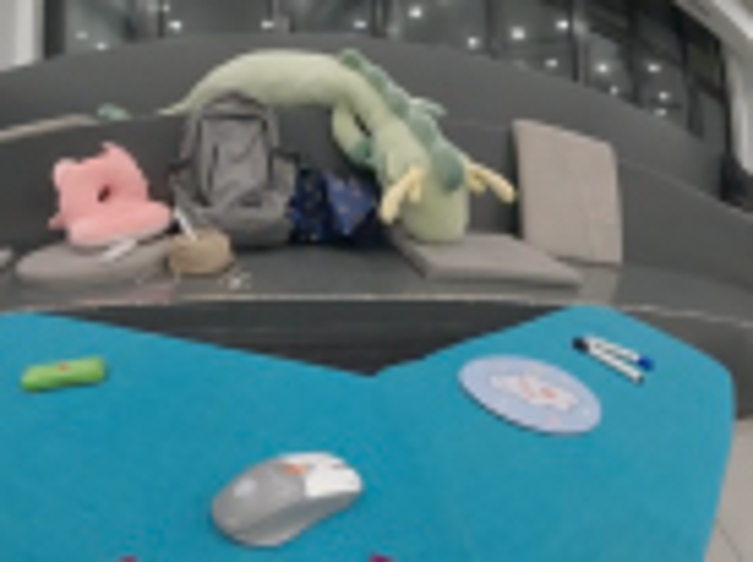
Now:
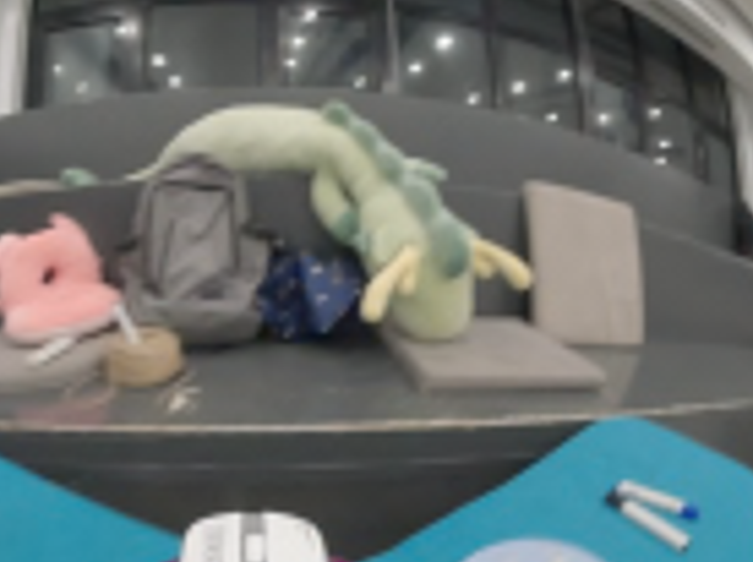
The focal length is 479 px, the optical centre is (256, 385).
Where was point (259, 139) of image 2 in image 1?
[284, 78]
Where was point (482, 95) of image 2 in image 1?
[480, 40]
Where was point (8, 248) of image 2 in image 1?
[66, 171]
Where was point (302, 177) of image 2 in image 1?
[324, 111]
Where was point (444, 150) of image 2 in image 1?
[444, 91]
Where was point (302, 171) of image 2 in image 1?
[324, 106]
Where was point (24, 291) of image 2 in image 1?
[84, 207]
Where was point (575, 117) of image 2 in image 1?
[570, 65]
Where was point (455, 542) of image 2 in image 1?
[462, 356]
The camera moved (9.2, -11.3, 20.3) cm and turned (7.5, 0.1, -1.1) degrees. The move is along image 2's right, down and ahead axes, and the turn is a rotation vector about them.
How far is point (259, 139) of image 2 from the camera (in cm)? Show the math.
Same point in image 1: (284, 78)
Lens distortion: too large to triangulate
Depth by eye ≈ 111.9 cm
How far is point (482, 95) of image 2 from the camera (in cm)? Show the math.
Same point in image 1: (480, 40)
Lens distortion: too large to triangulate
Depth by eye ≈ 224.6 cm
